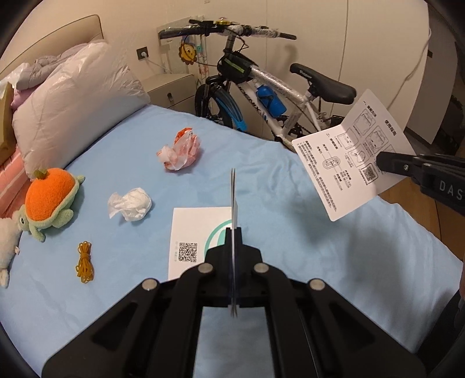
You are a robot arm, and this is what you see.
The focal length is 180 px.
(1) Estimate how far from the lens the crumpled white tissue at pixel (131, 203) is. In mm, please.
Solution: Roughly 250 mm.
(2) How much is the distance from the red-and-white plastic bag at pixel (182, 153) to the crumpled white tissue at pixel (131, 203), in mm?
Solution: ~127 mm
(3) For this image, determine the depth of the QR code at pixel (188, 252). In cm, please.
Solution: Somewhere near 15.3 cm.
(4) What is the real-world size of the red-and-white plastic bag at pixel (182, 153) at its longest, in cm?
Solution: Probably 8.5 cm.
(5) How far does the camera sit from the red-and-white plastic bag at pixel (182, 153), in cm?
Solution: 30.8 cm or so.
